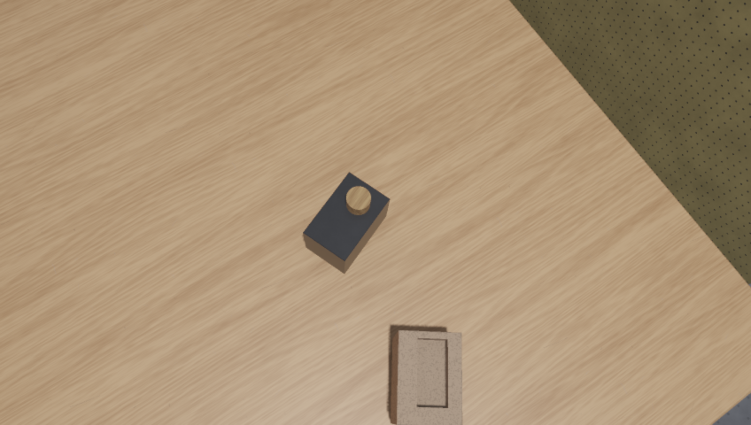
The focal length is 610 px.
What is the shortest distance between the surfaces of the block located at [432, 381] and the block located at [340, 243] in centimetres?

7 centimeters

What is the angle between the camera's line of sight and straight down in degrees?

18°

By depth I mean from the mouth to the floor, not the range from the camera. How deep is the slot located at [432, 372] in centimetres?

1 centimeter

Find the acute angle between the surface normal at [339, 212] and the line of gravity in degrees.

0°

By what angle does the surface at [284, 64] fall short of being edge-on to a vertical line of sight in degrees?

90°

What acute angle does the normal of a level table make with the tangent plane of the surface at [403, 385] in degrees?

90°

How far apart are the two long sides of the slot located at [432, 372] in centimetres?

2 centimeters

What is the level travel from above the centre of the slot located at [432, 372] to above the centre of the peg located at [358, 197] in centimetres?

14 centimeters

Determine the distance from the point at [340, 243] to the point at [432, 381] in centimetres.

12 centimeters

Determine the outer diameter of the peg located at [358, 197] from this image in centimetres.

2 centimeters

